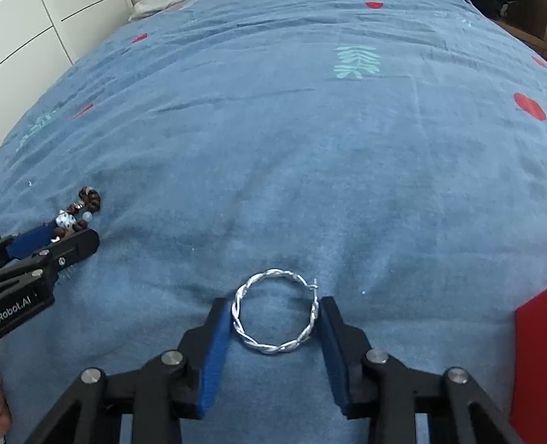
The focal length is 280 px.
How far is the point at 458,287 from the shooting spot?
10.5 centimetres

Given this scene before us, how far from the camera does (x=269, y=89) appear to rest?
0.221 m

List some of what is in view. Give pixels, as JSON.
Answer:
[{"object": "red box", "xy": [537, 362]}, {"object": "twisted silver hoop", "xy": [275, 312]}]

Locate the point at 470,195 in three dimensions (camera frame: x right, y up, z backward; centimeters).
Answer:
(11.5, 1.7, -13.3)

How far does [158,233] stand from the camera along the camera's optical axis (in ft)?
0.491

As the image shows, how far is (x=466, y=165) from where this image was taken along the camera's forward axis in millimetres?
145

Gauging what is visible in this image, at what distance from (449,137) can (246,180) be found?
0.478 ft

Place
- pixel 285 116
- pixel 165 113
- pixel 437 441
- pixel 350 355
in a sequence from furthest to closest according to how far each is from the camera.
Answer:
pixel 165 113
pixel 285 116
pixel 350 355
pixel 437 441

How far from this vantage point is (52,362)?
0.115 meters

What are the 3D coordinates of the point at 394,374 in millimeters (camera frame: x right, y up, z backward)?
(36, -45, -68)

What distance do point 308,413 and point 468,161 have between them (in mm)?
172

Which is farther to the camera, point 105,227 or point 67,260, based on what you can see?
point 105,227

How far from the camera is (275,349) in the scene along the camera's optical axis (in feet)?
0.344

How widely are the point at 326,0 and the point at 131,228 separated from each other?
23.29 inches

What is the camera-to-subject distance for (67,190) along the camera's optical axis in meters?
0.196

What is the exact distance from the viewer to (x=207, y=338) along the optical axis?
0.089 metres

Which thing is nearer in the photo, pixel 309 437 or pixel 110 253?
pixel 309 437

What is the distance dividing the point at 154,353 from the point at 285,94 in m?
0.205
